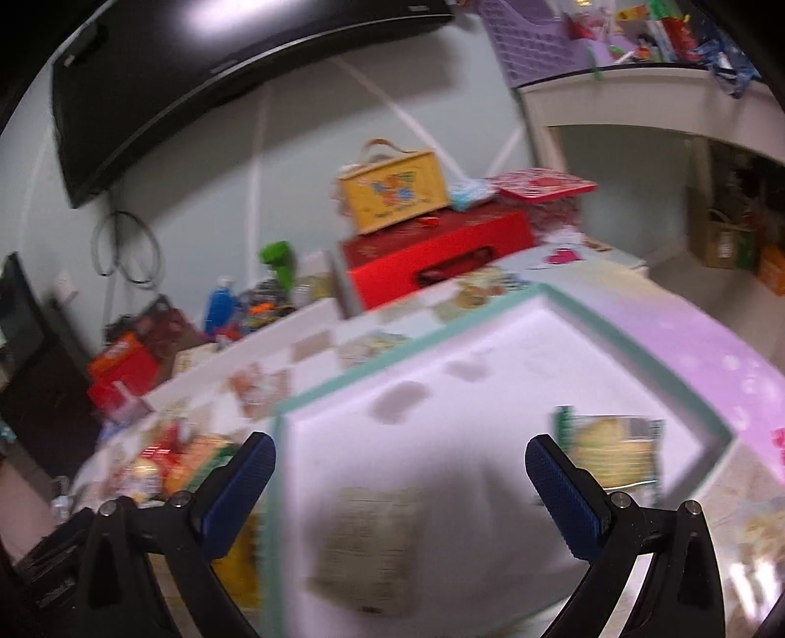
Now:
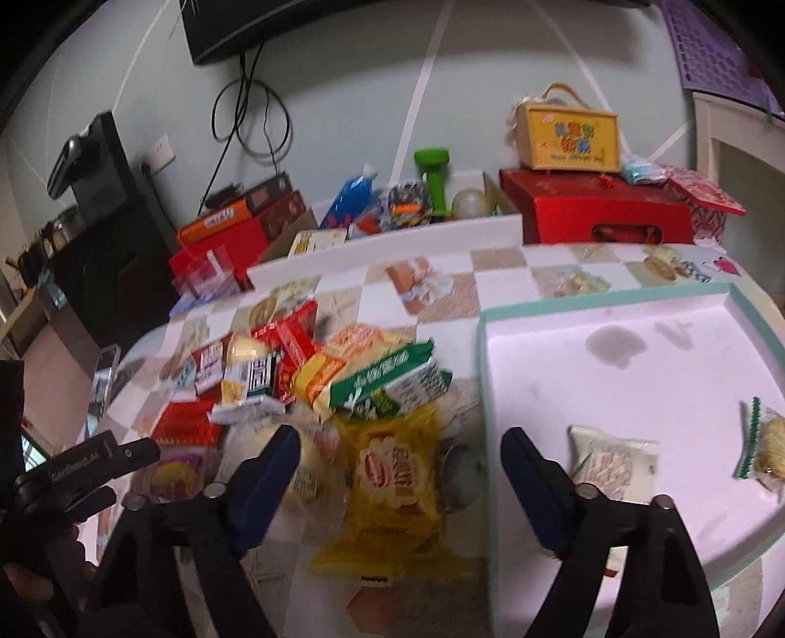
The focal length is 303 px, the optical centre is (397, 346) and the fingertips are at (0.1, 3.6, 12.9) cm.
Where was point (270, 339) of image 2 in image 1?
[152, 457]
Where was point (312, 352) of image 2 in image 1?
[176, 464]
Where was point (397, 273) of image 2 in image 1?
[238, 381]
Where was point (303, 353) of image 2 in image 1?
[171, 465]
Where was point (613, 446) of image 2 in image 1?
[364, 505]
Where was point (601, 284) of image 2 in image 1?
[398, 340]
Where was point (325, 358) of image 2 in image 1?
[183, 468]
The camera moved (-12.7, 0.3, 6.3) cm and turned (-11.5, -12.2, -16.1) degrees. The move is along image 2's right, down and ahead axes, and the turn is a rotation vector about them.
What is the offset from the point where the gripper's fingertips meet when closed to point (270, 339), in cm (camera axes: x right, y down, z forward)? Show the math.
In image 1: (152, 457)
Lens distortion: too large to triangulate
Depth ~ 24.7 cm
Right of the camera ~ -11.1 cm
Down from the camera ~ -0.6 cm
From the fingertips = (right, down, depth) - fingertips = (-11.1, -0.6, 24.7) - (0.1, 3.6, 12.9) = (-11.2, -4.2, 11.8) cm
Between the fingers? no
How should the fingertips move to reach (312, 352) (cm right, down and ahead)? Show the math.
In image 1: (176, 464)
Lens distortion: too large to triangulate
Depth ~ 24.1 cm
Right of the camera = (x - centre x) * depth / focal length = (312 - 397) * 24.1 / 303 = -6.8 cm
Down from the camera = (y - centre y) * depth / focal length = (352 - 346) * 24.1 / 303 = 0.5 cm
From the fingertips = (right, down, depth) - fingertips = (-6.8, 0.5, 24.1) - (0.1, 3.6, 12.9) = (-6.9, -3.1, 11.2) cm
Between the fingers? no
